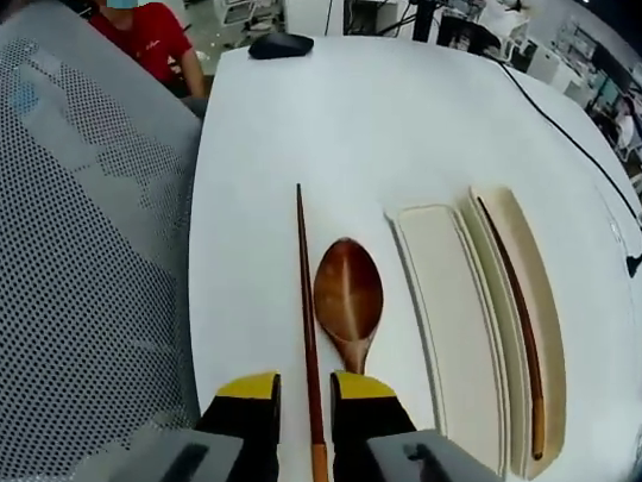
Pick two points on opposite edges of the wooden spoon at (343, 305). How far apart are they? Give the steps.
Physical size ≈ 3.9 cm
Endpoints: (314, 305), (382, 305)
Size in pixels = 382 - 314 = 68 px
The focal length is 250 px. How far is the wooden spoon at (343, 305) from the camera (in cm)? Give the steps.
Depth = focal length · physical size / size in pixels = 250 · 3.9 / 68 = 14.3 cm
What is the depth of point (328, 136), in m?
0.206
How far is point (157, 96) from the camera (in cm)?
18.3
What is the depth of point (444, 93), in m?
0.235
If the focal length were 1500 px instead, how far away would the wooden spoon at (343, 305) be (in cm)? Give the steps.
Depth = focal length · physical size / size in pixels = 1500 · 3.9 / 68 = 86.0 cm
